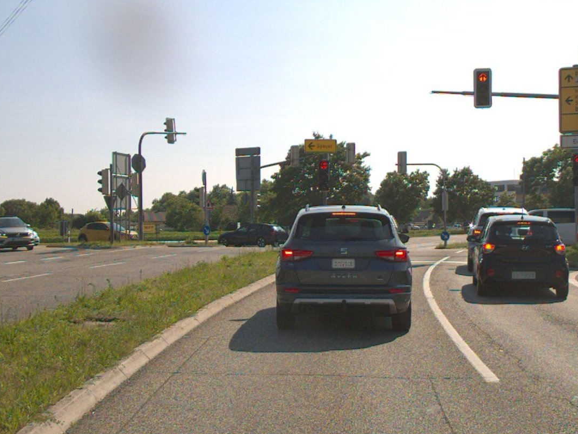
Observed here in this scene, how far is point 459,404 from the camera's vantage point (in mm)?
7034

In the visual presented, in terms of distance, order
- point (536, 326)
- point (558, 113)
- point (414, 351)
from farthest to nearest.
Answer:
point (558, 113) > point (536, 326) > point (414, 351)

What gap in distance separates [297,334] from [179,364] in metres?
2.52

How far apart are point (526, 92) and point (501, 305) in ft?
60.2

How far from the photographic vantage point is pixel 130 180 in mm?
43211

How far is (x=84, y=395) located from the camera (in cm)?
690

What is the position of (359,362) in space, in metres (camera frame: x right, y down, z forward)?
(0.73, 1.43, 9.00)

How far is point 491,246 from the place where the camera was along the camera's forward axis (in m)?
17.0

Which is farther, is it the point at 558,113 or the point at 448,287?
the point at 558,113

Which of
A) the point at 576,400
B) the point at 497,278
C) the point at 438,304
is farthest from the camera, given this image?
the point at 497,278

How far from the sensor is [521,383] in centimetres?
788

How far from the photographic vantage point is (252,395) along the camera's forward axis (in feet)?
24.1

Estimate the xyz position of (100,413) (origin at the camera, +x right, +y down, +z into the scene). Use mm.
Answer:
(-1439, 1429, 6634)

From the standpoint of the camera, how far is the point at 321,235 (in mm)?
10919

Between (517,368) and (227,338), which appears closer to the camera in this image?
(517,368)

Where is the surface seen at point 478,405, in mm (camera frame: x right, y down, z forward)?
(1552, 1465, 7089)

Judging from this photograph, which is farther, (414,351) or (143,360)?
(414,351)

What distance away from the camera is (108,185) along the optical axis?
4016 cm

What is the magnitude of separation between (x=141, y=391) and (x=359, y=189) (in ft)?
222

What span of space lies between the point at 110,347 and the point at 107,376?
38.9 inches

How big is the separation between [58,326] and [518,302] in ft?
27.9

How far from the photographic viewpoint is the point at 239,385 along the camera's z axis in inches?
308

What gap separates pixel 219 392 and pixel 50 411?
167 centimetres
